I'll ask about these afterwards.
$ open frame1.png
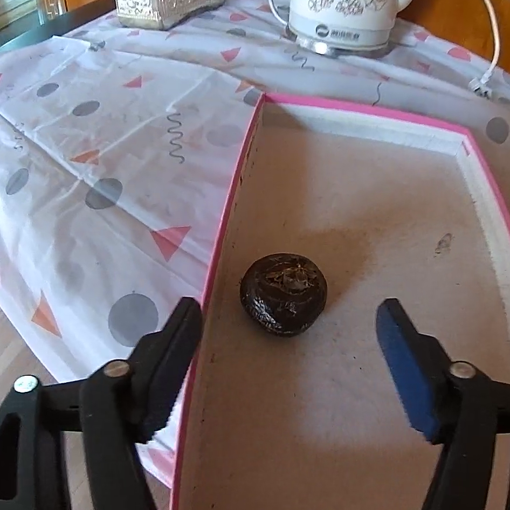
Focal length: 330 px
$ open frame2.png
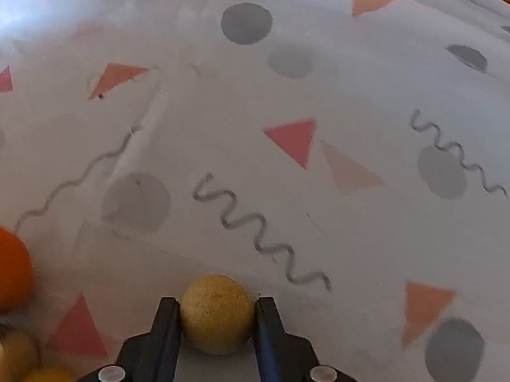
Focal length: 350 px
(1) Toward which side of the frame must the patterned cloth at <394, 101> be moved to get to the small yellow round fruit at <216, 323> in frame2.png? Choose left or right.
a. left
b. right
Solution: a
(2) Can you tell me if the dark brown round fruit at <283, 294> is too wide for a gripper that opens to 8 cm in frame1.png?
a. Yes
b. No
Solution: b
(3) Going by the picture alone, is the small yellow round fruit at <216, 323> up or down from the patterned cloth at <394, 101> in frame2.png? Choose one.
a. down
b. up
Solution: a
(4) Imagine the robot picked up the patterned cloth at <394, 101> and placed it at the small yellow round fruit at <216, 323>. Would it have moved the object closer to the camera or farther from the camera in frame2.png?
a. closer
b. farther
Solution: a
